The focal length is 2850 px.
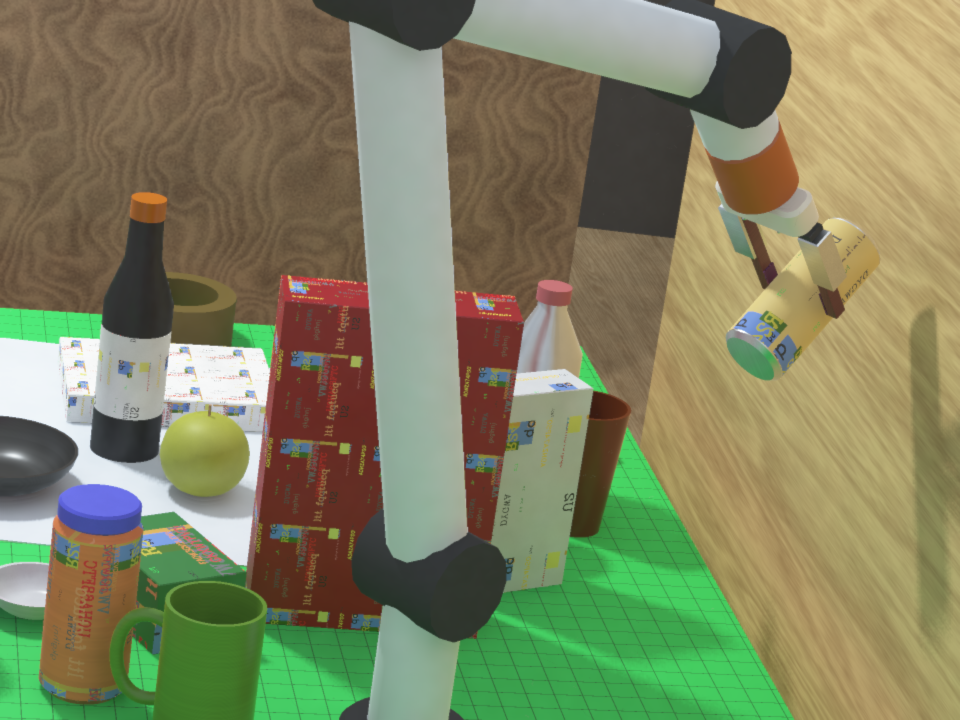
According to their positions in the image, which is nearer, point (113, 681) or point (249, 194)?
point (113, 681)

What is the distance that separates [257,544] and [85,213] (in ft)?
2.613

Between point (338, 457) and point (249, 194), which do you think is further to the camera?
point (249, 194)

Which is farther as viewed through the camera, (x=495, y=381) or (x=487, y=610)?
(x=495, y=381)

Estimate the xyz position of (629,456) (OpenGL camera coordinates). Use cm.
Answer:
(13.8, -8.9, -263.7)

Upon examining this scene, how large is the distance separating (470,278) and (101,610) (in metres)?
1.039

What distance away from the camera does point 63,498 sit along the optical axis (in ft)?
6.617

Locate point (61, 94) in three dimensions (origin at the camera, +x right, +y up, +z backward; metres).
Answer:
(-0.417, 0.264, -2.841)

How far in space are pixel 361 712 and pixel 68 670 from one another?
0.695 feet

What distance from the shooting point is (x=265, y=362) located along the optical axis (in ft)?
8.710

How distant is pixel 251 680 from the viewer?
1.988 metres

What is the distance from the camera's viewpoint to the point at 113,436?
2.454 meters

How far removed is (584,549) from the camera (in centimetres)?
242.7

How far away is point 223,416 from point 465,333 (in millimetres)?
345

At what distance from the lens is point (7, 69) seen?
282.2 cm

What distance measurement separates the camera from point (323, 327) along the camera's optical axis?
6.979 ft

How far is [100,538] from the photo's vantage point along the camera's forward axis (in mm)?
2003
